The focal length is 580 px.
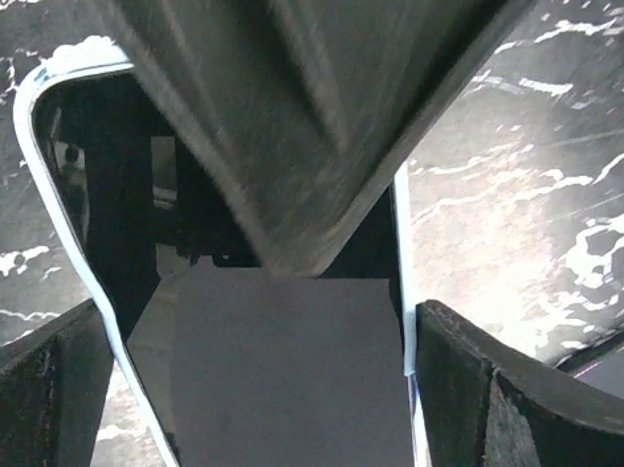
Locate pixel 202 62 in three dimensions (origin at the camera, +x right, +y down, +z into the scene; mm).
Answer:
(-17, -26, 89)

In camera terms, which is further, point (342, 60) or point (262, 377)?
point (262, 377)

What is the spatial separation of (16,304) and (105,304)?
18.2 cm

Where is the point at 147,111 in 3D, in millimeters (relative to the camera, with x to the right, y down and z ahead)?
(-33, -24, 113)

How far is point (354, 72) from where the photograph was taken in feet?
0.30

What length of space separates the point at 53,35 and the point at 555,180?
0.27 metres

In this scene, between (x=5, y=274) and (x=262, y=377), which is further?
(x=5, y=274)

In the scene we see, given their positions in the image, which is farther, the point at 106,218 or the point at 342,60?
the point at 106,218

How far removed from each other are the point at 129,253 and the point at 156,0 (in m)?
0.06

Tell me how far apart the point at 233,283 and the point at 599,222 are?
0.804 feet

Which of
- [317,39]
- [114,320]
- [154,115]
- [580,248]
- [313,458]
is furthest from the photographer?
[580,248]

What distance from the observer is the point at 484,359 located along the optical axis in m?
0.10

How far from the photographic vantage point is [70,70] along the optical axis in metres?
0.11

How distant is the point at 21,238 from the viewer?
0.28 meters

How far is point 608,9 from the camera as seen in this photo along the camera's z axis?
308 mm

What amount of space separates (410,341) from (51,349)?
0.266ft

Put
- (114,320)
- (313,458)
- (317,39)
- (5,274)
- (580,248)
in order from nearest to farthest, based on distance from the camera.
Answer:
1. (317,39)
2. (114,320)
3. (313,458)
4. (5,274)
5. (580,248)

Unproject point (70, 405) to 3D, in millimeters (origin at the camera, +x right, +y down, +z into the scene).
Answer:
(-47, 33, 109)

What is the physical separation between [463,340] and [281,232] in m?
0.04

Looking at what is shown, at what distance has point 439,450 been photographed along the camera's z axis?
4.73 inches

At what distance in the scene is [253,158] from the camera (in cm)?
10.1

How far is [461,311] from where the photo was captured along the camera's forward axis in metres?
0.30

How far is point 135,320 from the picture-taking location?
0.14 m
